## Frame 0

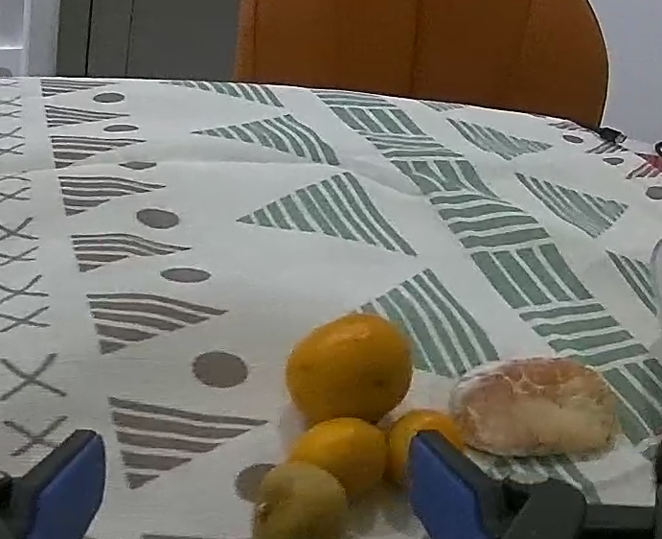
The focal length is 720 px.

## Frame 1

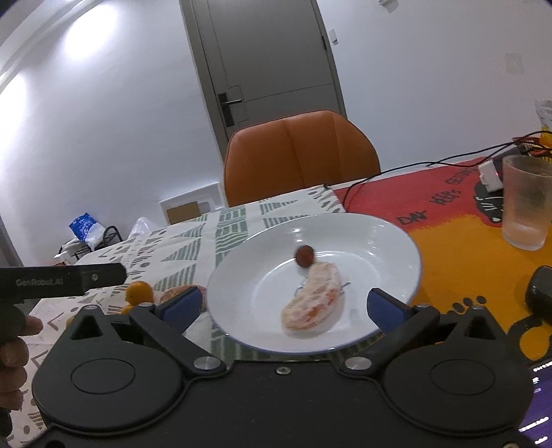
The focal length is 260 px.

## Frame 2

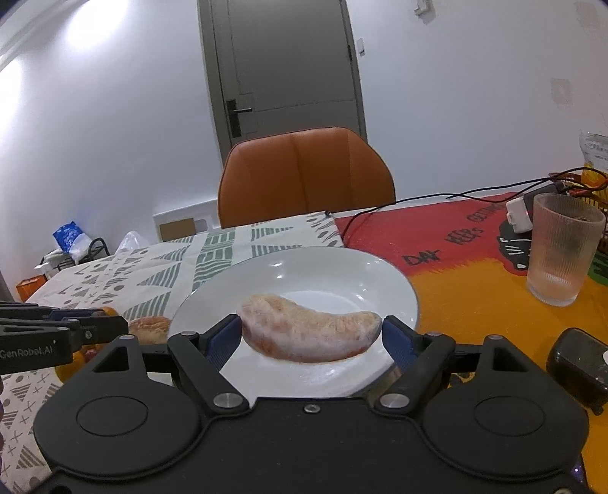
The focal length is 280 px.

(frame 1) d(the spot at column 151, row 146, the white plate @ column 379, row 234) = 172 cm
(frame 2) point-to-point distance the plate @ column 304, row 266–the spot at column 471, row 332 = 18 cm
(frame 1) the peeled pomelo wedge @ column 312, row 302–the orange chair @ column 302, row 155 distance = 65 cm
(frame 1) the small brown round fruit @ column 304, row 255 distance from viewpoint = 28 cm
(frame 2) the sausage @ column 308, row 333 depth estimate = 12 cm
